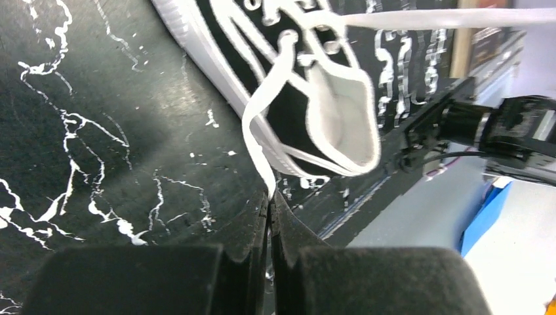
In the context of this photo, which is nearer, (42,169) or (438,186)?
(42,169)

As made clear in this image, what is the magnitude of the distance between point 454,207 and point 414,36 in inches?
18.06

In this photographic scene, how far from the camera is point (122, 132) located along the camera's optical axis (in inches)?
7.28

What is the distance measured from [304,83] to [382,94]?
211 mm

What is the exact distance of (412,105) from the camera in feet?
1.281

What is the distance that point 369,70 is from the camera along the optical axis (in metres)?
0.314

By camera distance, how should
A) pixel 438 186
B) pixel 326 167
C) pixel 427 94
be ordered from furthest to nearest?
pixel 438 186 → pixel 427 94 → pixel 326 167

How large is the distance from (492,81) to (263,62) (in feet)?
1.844

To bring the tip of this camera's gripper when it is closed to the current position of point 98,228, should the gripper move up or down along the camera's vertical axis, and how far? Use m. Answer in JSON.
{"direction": "down", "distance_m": 0.030}

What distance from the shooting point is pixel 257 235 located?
8.6 cm

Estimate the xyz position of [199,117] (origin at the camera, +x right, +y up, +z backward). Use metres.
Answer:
(-0.055, 0.033, -0.214)

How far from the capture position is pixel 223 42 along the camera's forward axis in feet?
0.540

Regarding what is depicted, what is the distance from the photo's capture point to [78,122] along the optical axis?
0.169m

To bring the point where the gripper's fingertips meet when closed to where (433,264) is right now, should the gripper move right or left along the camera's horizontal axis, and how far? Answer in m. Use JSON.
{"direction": "right", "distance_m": 0.021}

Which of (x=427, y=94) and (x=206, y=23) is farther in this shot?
(x=427, y=94)

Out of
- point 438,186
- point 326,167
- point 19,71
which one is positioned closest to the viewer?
point 19,71

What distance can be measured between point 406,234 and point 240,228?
512 mm

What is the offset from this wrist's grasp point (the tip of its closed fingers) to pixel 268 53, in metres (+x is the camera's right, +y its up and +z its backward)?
(0.000, 0.079, -0.014)

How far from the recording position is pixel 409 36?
1.113 ft

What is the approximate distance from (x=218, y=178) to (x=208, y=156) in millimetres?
22

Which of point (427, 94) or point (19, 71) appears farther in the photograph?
point (427, 94)

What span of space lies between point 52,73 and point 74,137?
0.037m

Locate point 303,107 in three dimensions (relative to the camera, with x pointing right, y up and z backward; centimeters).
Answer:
(1.9, 3.3, -17.5)

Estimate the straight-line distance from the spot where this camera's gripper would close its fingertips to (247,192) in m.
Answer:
0.117

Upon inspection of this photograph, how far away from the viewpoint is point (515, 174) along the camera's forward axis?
0.657 meters

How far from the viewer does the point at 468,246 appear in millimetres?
781

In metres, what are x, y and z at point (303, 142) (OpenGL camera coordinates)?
(0.021, 0.012, -0.195)
